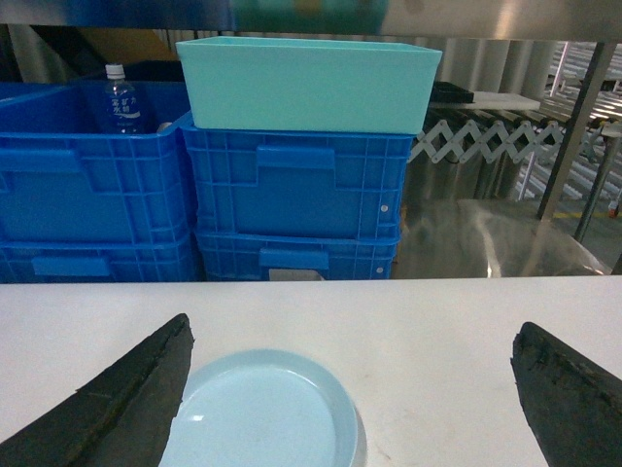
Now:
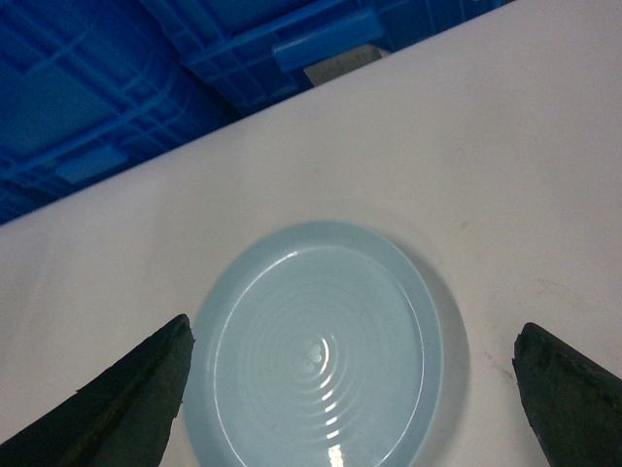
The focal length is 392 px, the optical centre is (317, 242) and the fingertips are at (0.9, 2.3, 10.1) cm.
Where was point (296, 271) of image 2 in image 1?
[250, 381]
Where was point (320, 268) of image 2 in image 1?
[269, 381]
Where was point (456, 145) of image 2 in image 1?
[364, 335]
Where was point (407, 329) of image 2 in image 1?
[329, 426]
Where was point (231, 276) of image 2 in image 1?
[199, 374]
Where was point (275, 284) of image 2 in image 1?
[232, 387]
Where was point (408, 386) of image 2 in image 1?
[326, 462]
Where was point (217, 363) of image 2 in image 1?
[175, 433]
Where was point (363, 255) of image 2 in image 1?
[302, 378]
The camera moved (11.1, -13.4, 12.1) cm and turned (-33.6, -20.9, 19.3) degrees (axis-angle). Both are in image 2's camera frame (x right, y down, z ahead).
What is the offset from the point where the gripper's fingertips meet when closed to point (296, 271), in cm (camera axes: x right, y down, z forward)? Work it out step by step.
Match in image 1: (250, 381)
Lens distortion: small
With the camera's turn undone = (250, 381) rotated by (33.6, 20.9, -19.3) degrees = (406, 135)
Disparity in y = 135 - 271 = -136 px
Pixels from centre = 135 - 242 = -107 px
Depth = (focal length * move down - pixels from centre * move ahead) / disparity = (392 * (-13.4) - (-107) * 12.1) / (-136) = (-5252.8 - (-1294.7)) / (-136) = -3958.1 / (-136) = 29.1 cm
Right of the camera = (x - centre x) * depth / focal length = (296 - 317) * 29.1 / 392 = -1.6 cm
Down from the camera = (y - centre y) * depth / focal length = (271 - 242) * 29.1 / 392 = 2.2 cm
From the fingertips = (right, down, depth) - fingertips = (-1.6, 2.2, 29.1) - (0.9, 2.3, 10.1) = (-2.5, -0.1, 19.0) cm
Would the fingertips close on that exact spot? no
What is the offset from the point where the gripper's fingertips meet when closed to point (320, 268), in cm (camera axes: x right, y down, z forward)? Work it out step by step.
Match in image 1: (269, 381)
Lens distortion: small
With the camera's turn undone = (269, 381) rotated by (33.6, 20.9, -19.3) degrees = (424, 129)
Disparity in y = 129 - 268 = -139 px
Pixels from centre = 129 - 242 = -113 px
Depth = (focal length * move down - pixels from centre * move ahead) / disparity = (392 * (-13.4) - (-113) * 12.1) / (-139) = (-5252.8 - (-1367.3)) / (-139) = -3885.5 / (-139) = 28.0 cm
Right of the camera = (x - centre x) * depth / focal length = (320 - 317) * 28.0 / 392 = 0.2 cm
Down from the camera = (y - centre y) * depth / focal length = (268 - 242) * 28.0 / 392 = 1.9 cm
From the fingertips = (right, down, depth) - fingertips = (0.2, 1.9, 28.0) - (0.9, 2.3, 10.1) = (-0.7, -0.4, 17.9) cm
Would the fingertips close on that exact spot? no
